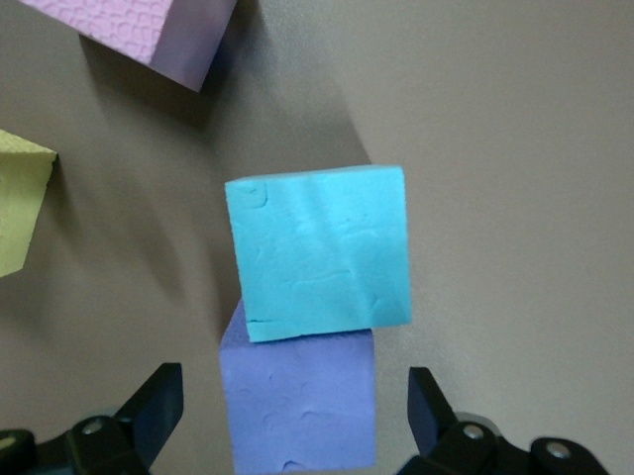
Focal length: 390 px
**Where does the pink block at [172, 37] sit, left or right, with respect to the gripper?**
From what I can see, left.

**Sideways adjustment for the yellow block at [25, 160]? Measure in cm. Roughly is fine.**
Roughly 12 cm left.

**am i left of the light blue block at [320, 237]**
yes

